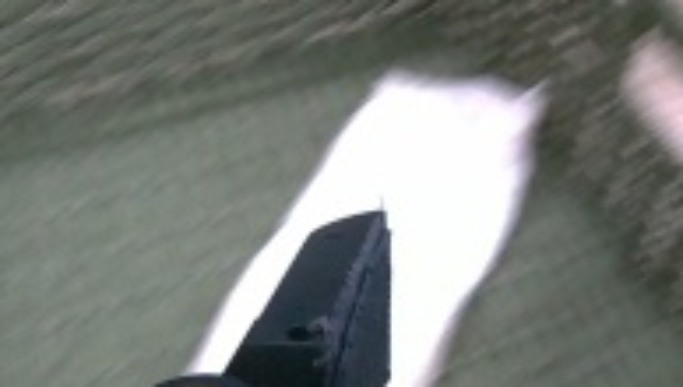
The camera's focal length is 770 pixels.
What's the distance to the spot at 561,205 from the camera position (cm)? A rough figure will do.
About 32 cm
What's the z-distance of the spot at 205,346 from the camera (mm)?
About 292 mm
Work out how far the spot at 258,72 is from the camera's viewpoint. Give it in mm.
About 382 mm
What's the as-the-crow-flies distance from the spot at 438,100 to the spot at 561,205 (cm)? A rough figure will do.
About 8 cm
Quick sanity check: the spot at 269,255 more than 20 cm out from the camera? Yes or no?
Yes
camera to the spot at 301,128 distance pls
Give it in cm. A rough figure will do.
About 36 cm
